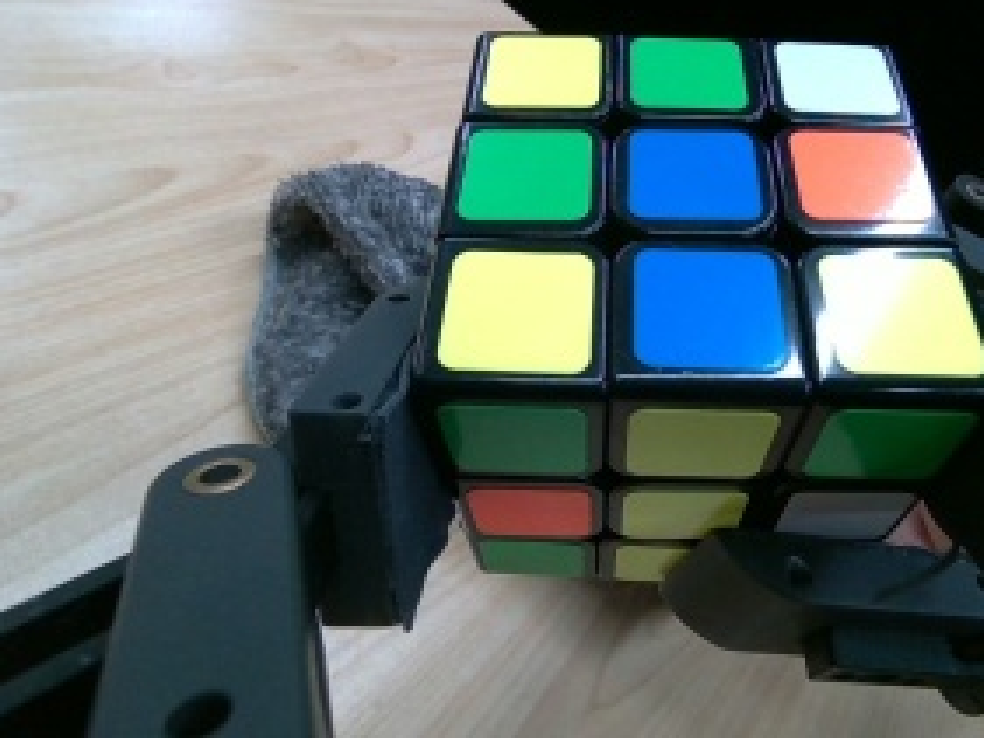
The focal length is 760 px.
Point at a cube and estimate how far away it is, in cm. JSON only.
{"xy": [698, 176], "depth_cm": 9.1}
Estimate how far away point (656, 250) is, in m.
0.085
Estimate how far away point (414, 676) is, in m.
0.182
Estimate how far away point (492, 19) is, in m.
0.519
